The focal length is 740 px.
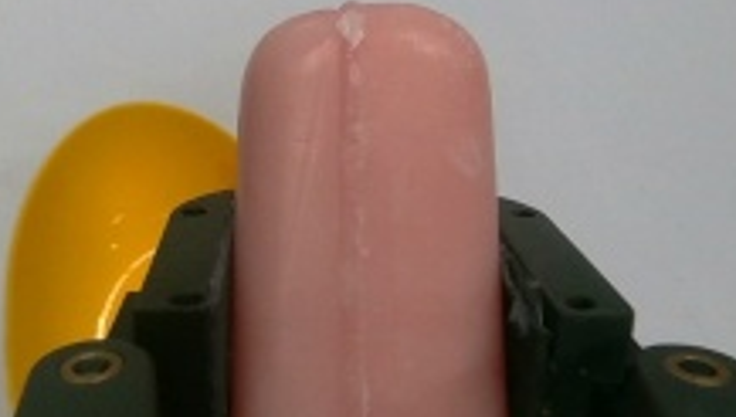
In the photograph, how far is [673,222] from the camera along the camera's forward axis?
9.56 inches

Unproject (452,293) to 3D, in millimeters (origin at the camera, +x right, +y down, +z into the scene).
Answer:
(8, 9, 76)

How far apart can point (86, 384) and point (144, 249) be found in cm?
12.5

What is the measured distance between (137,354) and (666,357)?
0.179 ft

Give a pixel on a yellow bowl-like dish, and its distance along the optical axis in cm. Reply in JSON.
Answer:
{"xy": [93, 249], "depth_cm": 17.7}

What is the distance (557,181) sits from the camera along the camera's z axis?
0.246 metres

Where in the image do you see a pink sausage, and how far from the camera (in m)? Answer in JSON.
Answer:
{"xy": [371, 357], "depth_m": 0.071}

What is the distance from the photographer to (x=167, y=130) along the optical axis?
183mm

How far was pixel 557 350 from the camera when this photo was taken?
76 mm

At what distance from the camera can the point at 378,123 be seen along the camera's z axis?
0.077 m

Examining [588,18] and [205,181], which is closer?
[205,181]

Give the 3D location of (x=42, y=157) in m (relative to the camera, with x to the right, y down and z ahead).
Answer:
(-0.105, -0.017, 0.232)

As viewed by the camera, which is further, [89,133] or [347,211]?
[89,133]

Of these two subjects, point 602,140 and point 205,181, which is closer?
point 205,181

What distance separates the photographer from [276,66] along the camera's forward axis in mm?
79

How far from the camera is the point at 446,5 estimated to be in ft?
0.916

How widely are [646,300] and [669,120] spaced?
6.9 cm

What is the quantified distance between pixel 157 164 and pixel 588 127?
147 mm

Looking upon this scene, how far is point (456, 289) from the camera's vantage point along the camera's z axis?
7.6cm
